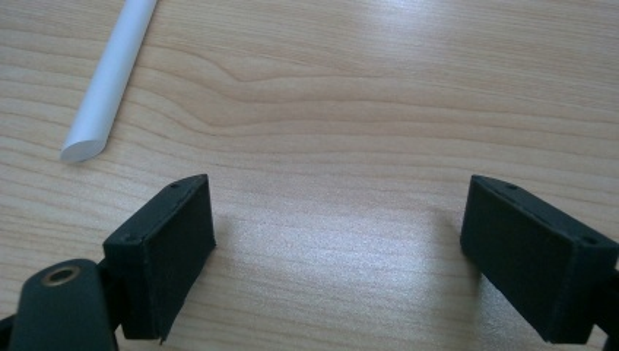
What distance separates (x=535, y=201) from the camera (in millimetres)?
72

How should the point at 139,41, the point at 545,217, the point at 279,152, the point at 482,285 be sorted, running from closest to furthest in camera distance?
1. the point at 545,217
2. the point at 482,285
3. the point at 279,152
4. the point at 139,41

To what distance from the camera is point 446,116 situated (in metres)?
0.128

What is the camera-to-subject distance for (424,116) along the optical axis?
0.128m

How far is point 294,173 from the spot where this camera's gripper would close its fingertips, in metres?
0.016

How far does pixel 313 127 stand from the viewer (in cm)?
12.5

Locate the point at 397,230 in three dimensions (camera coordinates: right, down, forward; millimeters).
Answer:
(30, 19, 107)

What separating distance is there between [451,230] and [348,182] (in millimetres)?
39

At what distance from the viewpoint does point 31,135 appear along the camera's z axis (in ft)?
0.404

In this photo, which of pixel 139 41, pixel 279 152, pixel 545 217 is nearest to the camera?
pixel 545 217

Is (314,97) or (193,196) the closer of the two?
(193,196)

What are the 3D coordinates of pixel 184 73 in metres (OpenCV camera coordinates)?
(-0.054, -0.044, 0.138)

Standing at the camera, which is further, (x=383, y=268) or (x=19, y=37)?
(x=19, y=37)

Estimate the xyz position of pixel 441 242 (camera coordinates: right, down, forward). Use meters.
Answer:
(0.044, 0.022, 0.105)

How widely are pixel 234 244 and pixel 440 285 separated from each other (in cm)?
6.7

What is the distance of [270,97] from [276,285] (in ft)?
0.246

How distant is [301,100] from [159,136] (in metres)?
0.058

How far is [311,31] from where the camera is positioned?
0.151 meters

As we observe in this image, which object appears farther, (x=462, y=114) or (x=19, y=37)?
(x=19, y=37)

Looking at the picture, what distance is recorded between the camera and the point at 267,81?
13.6cm

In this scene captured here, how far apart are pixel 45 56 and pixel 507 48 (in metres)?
0.212

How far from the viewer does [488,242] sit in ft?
0.261

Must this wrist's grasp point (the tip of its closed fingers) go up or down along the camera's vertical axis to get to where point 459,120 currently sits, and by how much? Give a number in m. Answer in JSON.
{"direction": "up", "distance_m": 0.028}

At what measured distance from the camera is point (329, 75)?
0.453 feet

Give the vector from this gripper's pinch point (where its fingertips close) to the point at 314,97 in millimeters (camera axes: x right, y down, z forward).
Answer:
(-6, -39, 20)

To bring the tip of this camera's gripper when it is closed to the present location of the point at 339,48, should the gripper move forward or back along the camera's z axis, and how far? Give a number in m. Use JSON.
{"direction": "forward", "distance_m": 0.033}

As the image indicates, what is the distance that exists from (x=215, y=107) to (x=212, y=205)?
43 mm
